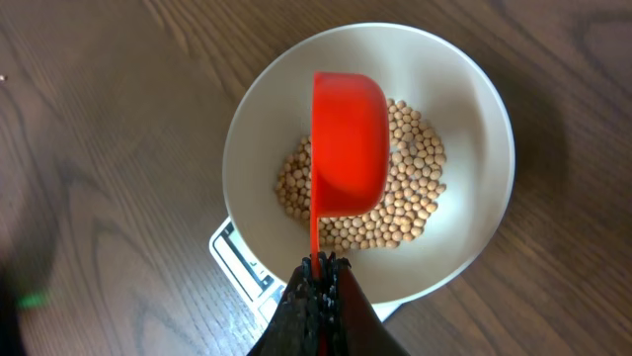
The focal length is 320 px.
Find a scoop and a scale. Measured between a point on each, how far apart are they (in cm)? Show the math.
Scoop: at (350, 119), depth ≈ 11.3 cm
Scale: at (260, 288), depth ≈ 27.6 cm
Offset in the image plane ≈ 13.0 cm
Depth offset = 27.6 - 11.3 = 16.3 cm
Straight-line distance = √(offset in the image plane² + depth offset²) = √(13.0² + 16.3²) = 20.8 cm
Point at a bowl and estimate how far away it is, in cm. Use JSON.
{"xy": [425, 73], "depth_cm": 20.4}
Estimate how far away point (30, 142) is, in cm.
43.2
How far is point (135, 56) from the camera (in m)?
0.402
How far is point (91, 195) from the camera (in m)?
0.378
